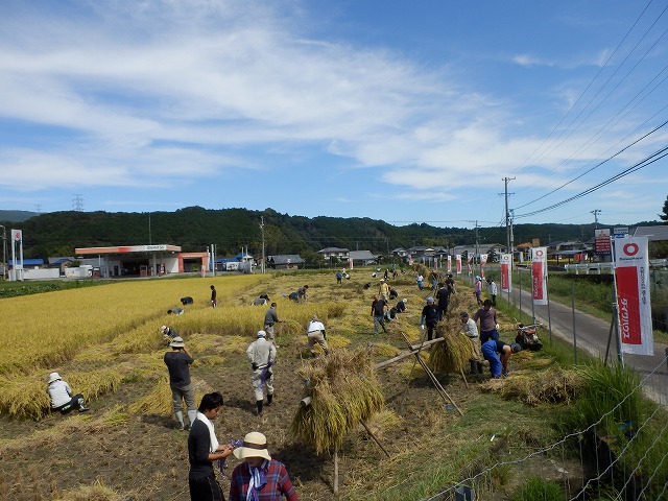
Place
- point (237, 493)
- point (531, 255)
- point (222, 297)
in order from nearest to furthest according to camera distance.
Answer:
point (237, 493) → point (531, 255) → point (222, 297)

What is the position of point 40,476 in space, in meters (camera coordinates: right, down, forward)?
(-3.93, 3.03, 6.26)

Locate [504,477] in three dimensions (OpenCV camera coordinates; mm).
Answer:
(1906, 2536, 5223)

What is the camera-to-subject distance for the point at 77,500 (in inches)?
213

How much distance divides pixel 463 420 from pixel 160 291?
30.0 metres

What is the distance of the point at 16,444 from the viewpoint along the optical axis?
23.8 feet

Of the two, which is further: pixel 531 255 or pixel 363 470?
pixel 531 255

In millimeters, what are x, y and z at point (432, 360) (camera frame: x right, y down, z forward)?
(2027, 2263, 9609)

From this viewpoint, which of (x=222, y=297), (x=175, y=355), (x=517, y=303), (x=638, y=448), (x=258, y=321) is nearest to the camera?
(x=638, y=448)

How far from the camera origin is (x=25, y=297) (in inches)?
1270

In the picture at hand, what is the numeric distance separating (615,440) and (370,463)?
2.96 m

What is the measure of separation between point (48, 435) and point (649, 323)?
941 cm

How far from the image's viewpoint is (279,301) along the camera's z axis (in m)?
24.0

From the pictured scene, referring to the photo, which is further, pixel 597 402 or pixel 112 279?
pixel 112 279

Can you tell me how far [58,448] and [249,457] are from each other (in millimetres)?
5590

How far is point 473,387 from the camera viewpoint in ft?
30.2

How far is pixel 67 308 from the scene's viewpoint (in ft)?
76.2

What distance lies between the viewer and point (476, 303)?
21500 mm

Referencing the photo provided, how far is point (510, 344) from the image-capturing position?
11.5 m

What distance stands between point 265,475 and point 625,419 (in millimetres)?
4590

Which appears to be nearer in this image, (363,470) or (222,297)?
(363,470)

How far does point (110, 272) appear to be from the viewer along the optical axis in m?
66.9

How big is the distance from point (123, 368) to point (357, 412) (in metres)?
7.75
